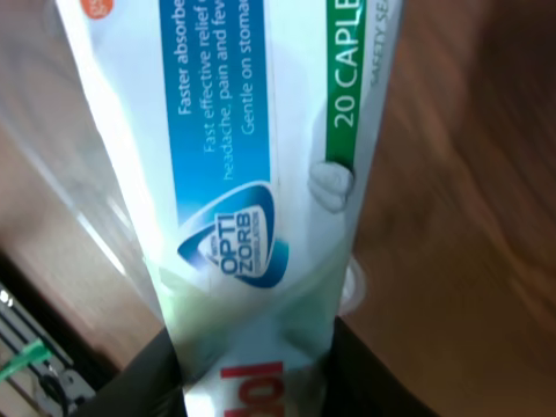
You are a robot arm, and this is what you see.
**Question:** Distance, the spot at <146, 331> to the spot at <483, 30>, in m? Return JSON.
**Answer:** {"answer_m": 0.389}

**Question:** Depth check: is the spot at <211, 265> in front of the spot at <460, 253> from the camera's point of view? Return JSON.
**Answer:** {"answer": true}

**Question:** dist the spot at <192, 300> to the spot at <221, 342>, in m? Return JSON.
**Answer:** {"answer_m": 0.010}

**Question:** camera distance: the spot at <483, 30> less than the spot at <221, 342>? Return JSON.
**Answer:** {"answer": false}

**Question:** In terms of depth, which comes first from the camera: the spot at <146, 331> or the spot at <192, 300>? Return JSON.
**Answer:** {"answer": "spot at <192, 300>"}

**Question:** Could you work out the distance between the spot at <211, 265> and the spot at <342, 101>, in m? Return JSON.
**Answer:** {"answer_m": 0.033}

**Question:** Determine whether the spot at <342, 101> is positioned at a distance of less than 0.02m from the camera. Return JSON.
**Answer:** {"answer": false}

